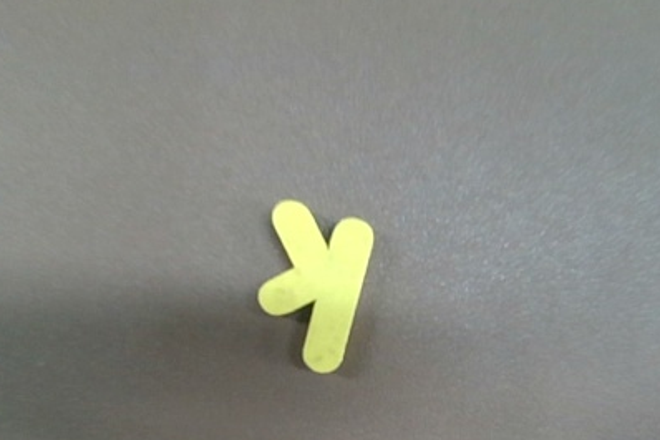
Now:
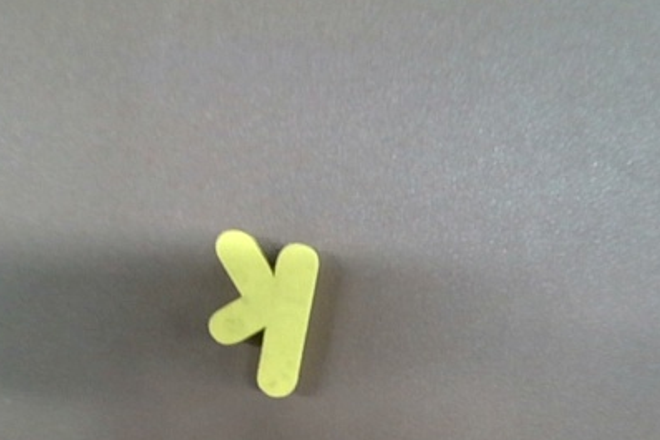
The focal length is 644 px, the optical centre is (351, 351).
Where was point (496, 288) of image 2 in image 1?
[545, 279]
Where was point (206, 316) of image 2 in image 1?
[256, 285]
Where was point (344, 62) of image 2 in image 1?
[409, 48]
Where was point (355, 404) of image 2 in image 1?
[397, 388]
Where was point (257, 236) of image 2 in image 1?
[313, 210]
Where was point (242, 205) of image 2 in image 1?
[299, 179]
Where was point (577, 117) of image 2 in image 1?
[633, 117]
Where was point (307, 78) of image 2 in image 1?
[372, 61]
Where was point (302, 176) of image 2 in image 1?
[360, 156]
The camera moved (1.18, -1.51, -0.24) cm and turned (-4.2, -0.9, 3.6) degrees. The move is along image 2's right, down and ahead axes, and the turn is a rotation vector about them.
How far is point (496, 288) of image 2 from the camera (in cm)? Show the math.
Match in image 1: (545, 279)
Lens distortion: small
With the camera's turn undone = (545, 279) rotated by (4.2, 0.9, -3.6) degrees = (552, 218)
Parallax in y = 218 - 288 = -70 px
Pixels from centre = 218 - 351 = -133 px
Depth = (focal length * move down - pixels from centre * move ahead) / parallax = (644 * (-1.51) - (-133) * (-0.24)) / (-70) = (-972.44 - 31.92) / (-70) = -1004.36 / (-70) = 14.3 cm
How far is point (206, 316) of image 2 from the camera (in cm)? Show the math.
Match in image 1: (256, 285)
Lens distortion: small
With the camera's turn undone = (256, 285) rotated by (4.2, 0.9, -3.6) degrees = (260, 243)
Parallax in y = 243 - 316 = -73 px
Pixels from centre = 243 - 351 = -108 px
Depth = (focal length * move down - pixels from centre * move ahead) / parallax = (644 * (-1.51) - (-108) * (-0.24)) / (-73) = (-972.44 - 25.92) / (-73) = -998.36 / (-73) = 13.7 cm
